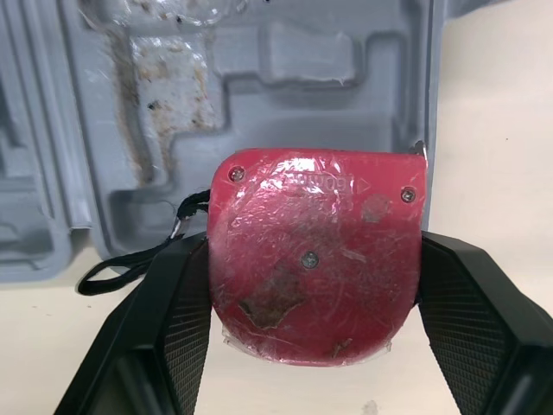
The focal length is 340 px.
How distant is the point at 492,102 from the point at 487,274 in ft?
0.29

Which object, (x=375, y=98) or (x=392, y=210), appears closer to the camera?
(x=392, y=210)

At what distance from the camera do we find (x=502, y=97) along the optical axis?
0.425 ft

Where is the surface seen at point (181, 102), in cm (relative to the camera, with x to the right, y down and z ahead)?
(-3.4, -3.8, 12.2)

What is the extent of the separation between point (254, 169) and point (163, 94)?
0.181 feet

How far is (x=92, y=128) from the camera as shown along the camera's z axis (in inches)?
4.60

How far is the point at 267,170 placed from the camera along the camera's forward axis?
0.09 m

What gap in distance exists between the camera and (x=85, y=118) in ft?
0.38

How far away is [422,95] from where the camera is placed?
11.4cm

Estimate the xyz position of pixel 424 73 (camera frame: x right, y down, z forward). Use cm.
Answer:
(4.9, -4.5, 11.2)

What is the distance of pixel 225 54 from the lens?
0.12 m

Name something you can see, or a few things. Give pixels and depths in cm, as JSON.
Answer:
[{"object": "red tape measure", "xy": [315, 252], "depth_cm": 8.7}]

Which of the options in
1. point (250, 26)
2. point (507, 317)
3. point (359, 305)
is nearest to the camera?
point (507, 317)

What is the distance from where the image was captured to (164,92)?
12.1 cm

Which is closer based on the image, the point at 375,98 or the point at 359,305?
the point at 359,305

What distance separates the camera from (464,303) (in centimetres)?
7.1

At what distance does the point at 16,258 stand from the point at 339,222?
4.72 inches

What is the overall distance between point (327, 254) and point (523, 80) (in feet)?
0.36
